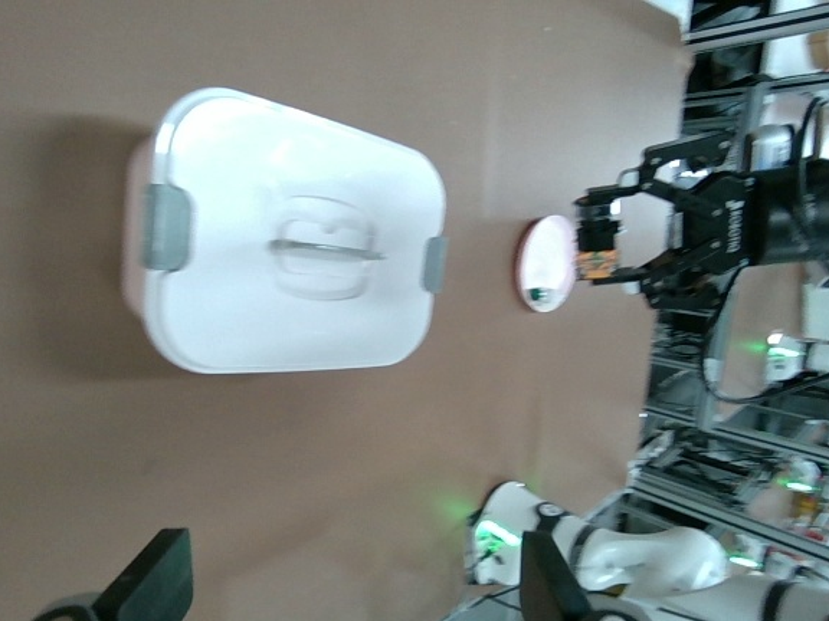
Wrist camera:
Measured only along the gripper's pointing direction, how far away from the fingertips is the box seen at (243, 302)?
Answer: About 33 centimeters along the axis.
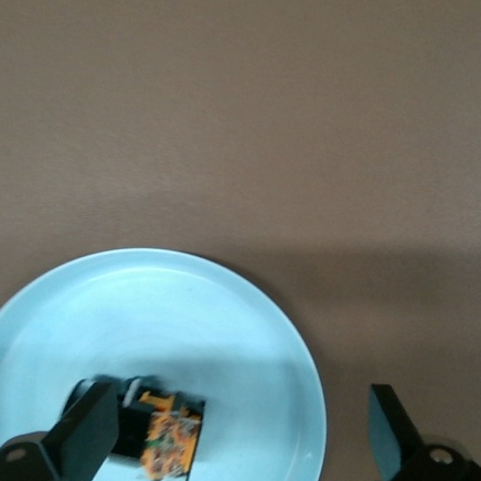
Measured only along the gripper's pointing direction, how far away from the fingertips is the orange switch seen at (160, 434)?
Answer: About 4 centimeters along the axis.
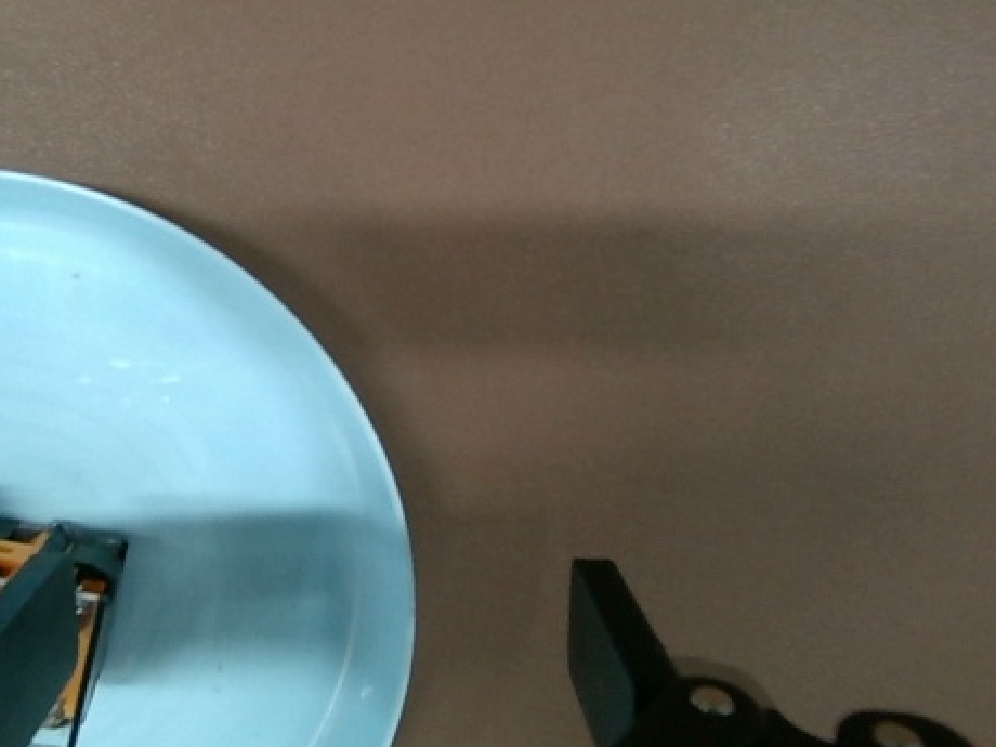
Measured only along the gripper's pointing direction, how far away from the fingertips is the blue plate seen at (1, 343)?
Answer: About 2 centimeters along the axis.
